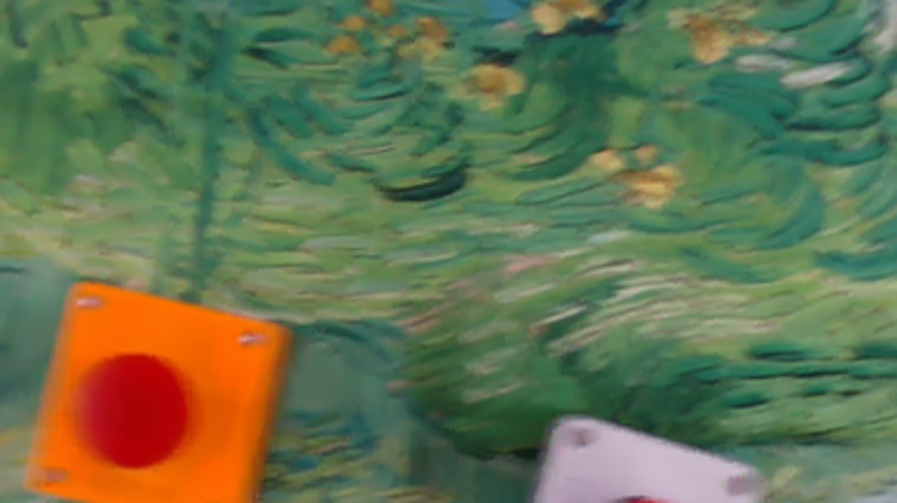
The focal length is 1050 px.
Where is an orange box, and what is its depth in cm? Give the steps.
Location: (167, 368)
Endpoints: (45, 384), (269, 432)
Size in pixels = √((269 - 45)² + (432 - 384)²) = 229 px
Real size ≈ 8.2 cm
Depth = focal length × real size / size in pixels = 1050 × 8.2 / 229 = 37.6 cm
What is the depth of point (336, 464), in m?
0.447
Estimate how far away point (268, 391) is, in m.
0.397
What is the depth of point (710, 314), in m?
0.450
